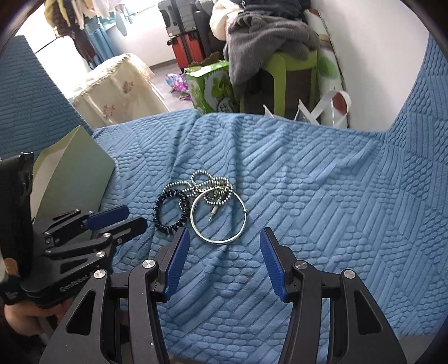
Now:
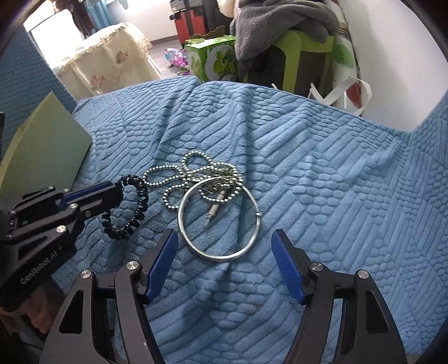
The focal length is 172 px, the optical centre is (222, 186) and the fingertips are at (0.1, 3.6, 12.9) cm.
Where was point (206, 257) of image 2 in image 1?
[210, 242]
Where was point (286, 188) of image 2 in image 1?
[266, 191]
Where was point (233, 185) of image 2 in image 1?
[227, 192]
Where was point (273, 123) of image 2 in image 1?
[256, 145]
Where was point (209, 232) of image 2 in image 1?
[212, 225]
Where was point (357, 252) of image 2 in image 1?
[330, 236]
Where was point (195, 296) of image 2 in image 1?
[203, 271]
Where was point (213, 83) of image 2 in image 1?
[210, 115]
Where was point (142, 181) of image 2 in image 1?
[162, 194]
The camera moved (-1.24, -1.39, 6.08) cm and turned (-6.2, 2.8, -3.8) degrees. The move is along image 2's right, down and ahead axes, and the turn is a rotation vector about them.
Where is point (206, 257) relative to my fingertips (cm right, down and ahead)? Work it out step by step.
Same point in image 1: (210, 242)
Lens distortion: small
Corrected for the turn = (210, 242) rotated by (6.2, -2.8, 3.8) degrees = (199, 221)
Shift in y = 221 − 257 = -36 px
Pixels from centre = 221 − 186 = 35 px
Depth = (focal length × move down − pixels from centre × move ahead) / shift = (172 × (-1.39) − 35 × 6.08) / (-36) = (-239.08 − 212.8) / (-36) = -451.88 / (-36) = 12.6 cm
Right of the camera ≈ -1.2 cm
Down from the camera ≈ 5.5 cm
Offset = (right, down, depth) − fingertips = (-1.2, 5.5, 12.6) − (0.1, 3.6, 12.9) = (-1.3, 1.9, -0.3) cm
Would closing now pinch that exact spot? maybe
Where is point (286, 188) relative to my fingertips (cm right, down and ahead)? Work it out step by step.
Same point in image 1: (266, 191)
Lens distortion: small
Corrected for the turn = (266, 191) rotated by (6.2, -2.8, 3.8) degrees = (257, 175)
Shift in x = 257 − 286 = -29 px
Pixels from centre = 257 − 222 = 35 px
Depth = (focal length × move right − pixels from centre × move ahead) / shift = (172 × (-1.24) − 35 × 6.08) / (-29) = (-213.28 − 212.8) / (-29) = -426.08 / (-29) = 14.7 cm
Right of the camera ≈ 5.7 cm
Down from the camera ≈ 0.1 cm
Offset = (right, down, depth) − fingertips = (5.7, 0.1, 14.7) − (0.1, 3.6, 12.9) = (5.6, -3.5, 1.8) cm
Would closing now pinch that exact spot? no
